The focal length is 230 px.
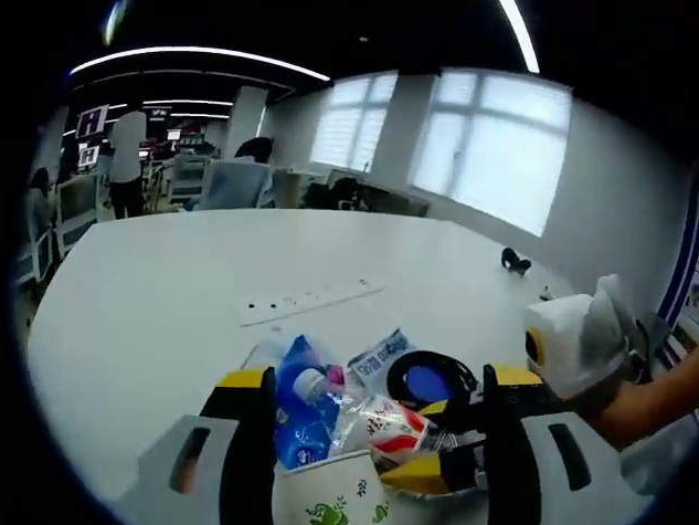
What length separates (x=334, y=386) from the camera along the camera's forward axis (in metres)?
0.196

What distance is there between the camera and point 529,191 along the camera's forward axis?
1.707 meters

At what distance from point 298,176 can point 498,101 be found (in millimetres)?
2594

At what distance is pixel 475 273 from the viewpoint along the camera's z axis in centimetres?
69.1

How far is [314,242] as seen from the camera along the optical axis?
612mm

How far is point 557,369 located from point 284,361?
0.215 metres

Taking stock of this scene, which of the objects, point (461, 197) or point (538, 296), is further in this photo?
point (461, 197)

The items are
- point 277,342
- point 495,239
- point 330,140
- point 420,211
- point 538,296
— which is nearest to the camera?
point 277,342

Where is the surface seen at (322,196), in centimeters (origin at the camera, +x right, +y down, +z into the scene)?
(-31.3, -76.2, 262.1)

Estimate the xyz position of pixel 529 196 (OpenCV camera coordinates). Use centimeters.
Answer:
(172.6, -67.1, 171.5)

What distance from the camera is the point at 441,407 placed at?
16.2cm

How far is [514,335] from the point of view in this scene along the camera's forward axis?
15.04 inches

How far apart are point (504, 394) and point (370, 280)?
411 millimetres

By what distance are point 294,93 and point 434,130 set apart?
4220 mm

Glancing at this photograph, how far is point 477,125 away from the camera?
1.973 metres

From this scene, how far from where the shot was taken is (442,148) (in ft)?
7.712

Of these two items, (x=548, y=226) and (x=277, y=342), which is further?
(x=548, y=226)

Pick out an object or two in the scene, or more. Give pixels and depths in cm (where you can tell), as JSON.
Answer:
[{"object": "cup", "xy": [327, 505]}, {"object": "bottle", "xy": [383, 424], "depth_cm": 13.8}]
